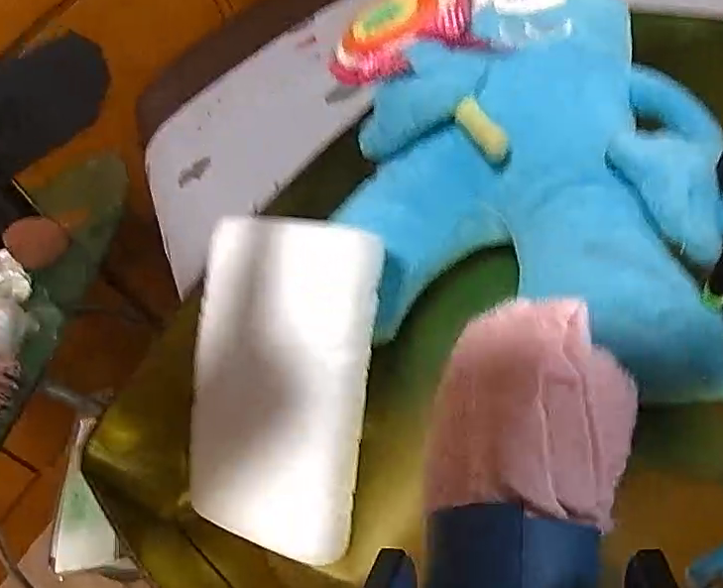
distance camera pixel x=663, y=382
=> 13.6 centimeters.
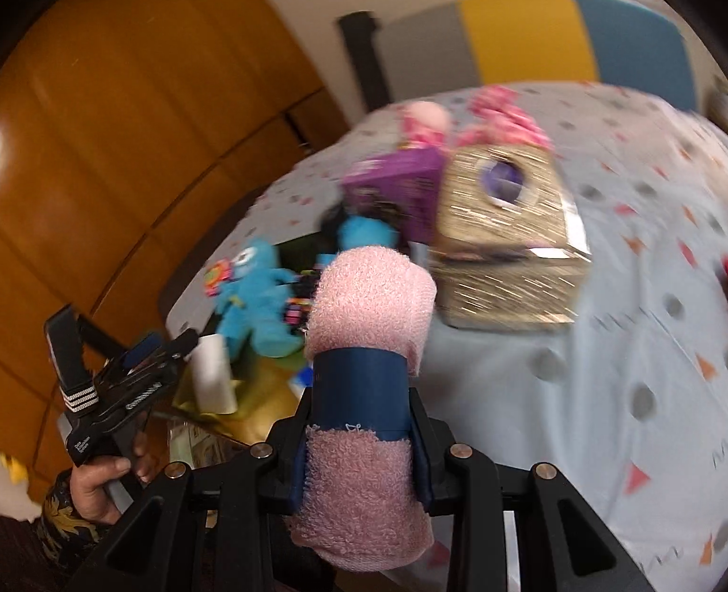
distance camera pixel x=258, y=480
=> 6.3 centimeters.
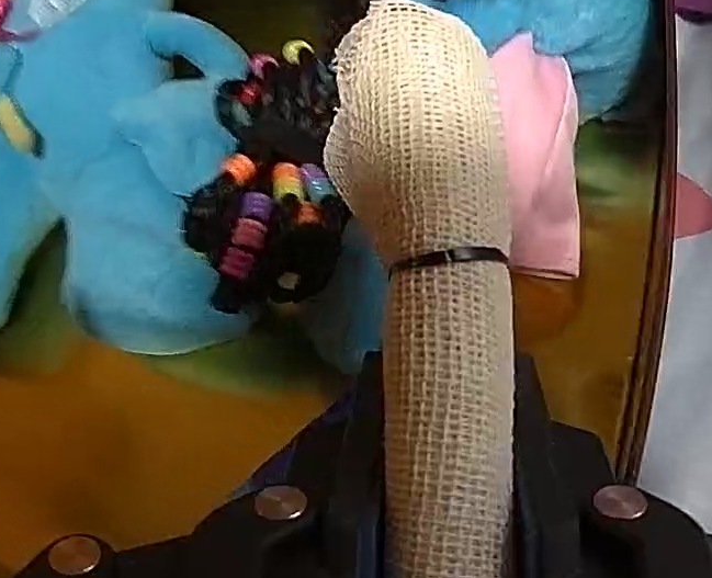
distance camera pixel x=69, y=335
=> 23.3 centimeters.
